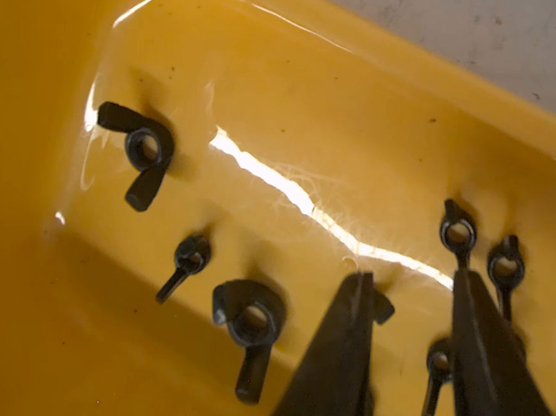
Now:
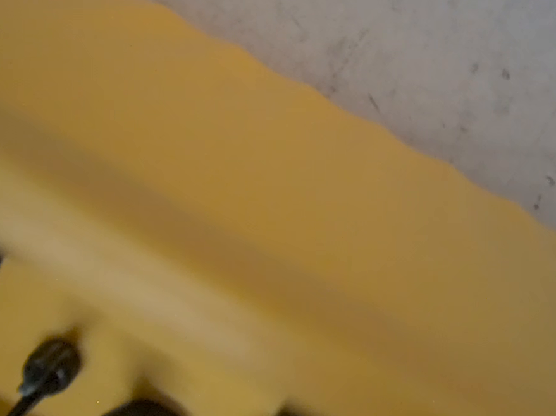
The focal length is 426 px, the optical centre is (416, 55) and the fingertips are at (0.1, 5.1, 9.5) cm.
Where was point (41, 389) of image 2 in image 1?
[186, 268]
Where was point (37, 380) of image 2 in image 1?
[182, 263]
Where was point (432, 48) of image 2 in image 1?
[447, 7]
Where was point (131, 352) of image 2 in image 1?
[246, 241]
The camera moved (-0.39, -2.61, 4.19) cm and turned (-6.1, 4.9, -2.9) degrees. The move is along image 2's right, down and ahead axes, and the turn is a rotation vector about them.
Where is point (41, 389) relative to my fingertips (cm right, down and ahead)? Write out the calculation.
Same point in image 1: (186, 268)
Lens distortion: small
With the camera's turn undone = (186, 268) rotated by (6.1, -4.9, 2.9) degrees = (139, 211)
Parallax in y = 211 - 389 = -178 px
Pixels from centre = 211 - 55 = 156 px
Depth = (focal length × move down - pixels from centre × move ahead) / parallax = (426 × (-2.61) - 156 × 4.19) / (-178) = (-1111.86 - 653.64) / (-178) = -1765.5 / (-178) = 9.9 cm
Right of the camera ≈ -8.8 cm
Down from the camera ≈ 7.3 cm
Offset = (right, down, depth) - fingertips = (-8.8, 7.3, 9.9) - (0.1, 5.1, 9.5) = (-8.9, 2.2, 0.4) cm
Between the fingers? no
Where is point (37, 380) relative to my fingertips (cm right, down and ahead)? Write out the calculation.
Same point in image 1: (182, 263)
Lens distortion: small
With the camera's turn undone = (182, 263) rotated by (6.1, -4.9, 2.9) degrees = (135, 206)
Parallax in y = 206 - 380 = -174 px
Pixels from centre = 206 - 55 = 151 px
Depth = (focal length × move down - pixels from centre × move ahead) / parallax = (426 × (-2.61) - 151 × 4.19) / (-174) = (-1111.86 - 632.69) / (-174) = -1744.55 / (-174) = 10.0 cm
Right of the camera ≈ -8.9 cm
Down from the camera ≈ 7.2 cm
Offset = (right, down, depth) - fingertips = (-8.9, 7.2, 10.0) - (0.1, 5.1, 9.5) = (-9.0, 2.1, 0.5) cm
Between the fingers? no
